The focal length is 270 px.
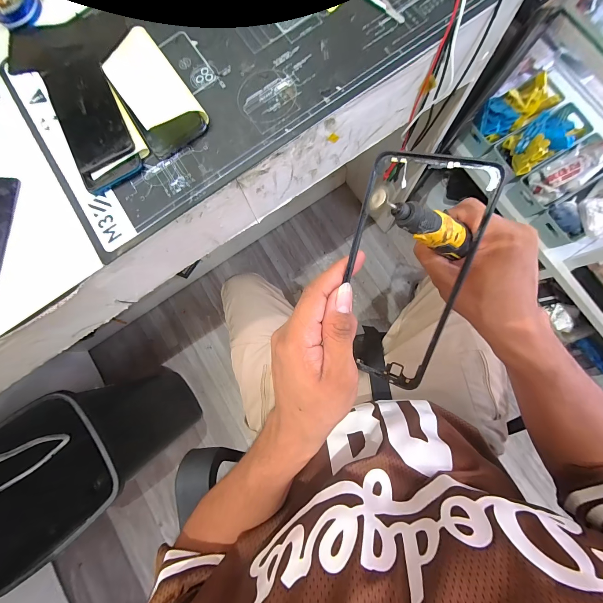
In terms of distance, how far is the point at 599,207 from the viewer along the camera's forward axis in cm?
63.8

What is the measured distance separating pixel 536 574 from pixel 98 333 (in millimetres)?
1233

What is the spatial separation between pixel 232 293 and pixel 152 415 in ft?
2.462

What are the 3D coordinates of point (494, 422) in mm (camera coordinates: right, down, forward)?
(295, 185, 408)

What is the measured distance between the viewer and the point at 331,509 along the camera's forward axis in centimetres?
20.9

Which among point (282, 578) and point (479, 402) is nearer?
point (282, 578)

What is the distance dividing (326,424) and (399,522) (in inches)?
4.07

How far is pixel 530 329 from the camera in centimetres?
23.3

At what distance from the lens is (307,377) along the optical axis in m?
0.188

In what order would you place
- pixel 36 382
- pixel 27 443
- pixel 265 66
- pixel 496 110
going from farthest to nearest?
pixel 36 382 > pixel 496 110 > pixel 27 443 > pixel 265 66

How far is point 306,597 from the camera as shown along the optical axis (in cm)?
16.0

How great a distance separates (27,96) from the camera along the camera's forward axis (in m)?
0.350

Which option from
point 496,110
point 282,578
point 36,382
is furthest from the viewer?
point 36,382

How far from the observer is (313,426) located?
20.1cm

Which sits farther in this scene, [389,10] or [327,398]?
[389,10]

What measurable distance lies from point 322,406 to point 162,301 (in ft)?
3.654

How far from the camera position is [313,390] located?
0.617ft

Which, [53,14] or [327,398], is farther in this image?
[53,14]

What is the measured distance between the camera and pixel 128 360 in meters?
1.084

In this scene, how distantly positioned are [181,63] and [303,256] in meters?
0.784

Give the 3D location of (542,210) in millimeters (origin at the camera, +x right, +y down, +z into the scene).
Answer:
(610, -231, 675)

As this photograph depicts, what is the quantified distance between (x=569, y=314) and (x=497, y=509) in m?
0.971

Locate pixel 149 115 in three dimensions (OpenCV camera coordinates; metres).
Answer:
(-0.167, -0.204, 0.293)
